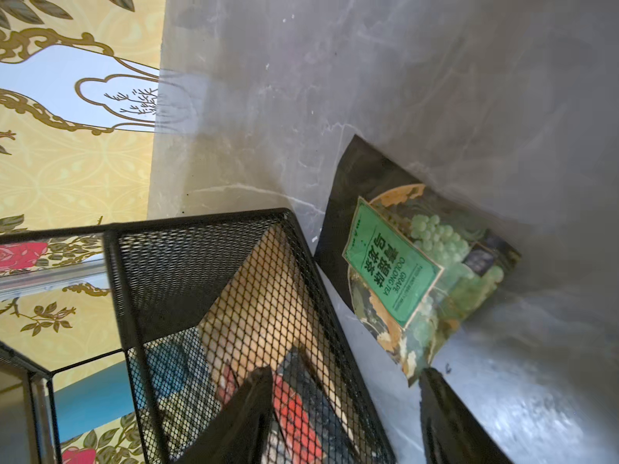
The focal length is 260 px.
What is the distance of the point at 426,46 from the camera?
9.6cm

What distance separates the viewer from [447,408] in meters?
0.069

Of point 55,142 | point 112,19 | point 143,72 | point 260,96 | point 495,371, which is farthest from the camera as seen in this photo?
point 55,142

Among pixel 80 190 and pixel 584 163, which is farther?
pixel 80 190

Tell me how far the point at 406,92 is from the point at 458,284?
76mm

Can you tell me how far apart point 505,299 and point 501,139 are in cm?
5.2

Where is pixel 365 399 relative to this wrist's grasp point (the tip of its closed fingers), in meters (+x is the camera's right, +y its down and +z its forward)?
(0.020, 0.039, 0.054)

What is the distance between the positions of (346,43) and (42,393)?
38.1 centimetres

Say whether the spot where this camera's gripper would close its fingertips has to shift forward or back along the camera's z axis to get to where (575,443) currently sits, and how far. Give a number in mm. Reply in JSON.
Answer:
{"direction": "back", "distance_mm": 20}

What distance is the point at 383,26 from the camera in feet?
0.361

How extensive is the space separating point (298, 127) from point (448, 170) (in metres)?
0.101

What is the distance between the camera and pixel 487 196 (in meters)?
0.085

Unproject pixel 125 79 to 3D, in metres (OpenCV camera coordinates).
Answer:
(-0.269, -0.212, 0.426)

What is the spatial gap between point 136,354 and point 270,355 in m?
0.112

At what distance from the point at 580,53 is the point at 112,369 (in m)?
0.701

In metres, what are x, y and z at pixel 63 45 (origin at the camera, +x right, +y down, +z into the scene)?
(-0.308, -0.220, 0.374)

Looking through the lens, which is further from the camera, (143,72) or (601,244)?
(143,72)

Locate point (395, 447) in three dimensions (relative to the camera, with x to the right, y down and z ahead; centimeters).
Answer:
(4.8, 11.1, 13.8)

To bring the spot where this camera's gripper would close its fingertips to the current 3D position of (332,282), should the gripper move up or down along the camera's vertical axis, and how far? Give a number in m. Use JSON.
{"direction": "up", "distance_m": 0.023}

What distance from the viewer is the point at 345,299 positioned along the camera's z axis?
5.94 inches

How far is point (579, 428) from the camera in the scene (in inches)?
2.88

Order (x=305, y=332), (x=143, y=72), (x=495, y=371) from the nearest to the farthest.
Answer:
(x=495, y=371)
(x=305, y=332)
(x=143, y=72)

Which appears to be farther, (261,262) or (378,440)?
(261,262)

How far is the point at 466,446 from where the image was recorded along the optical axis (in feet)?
0.187

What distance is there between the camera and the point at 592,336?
0.067 m

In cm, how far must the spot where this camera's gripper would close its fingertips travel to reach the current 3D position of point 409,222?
6.5

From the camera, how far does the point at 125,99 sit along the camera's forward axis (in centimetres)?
45.1
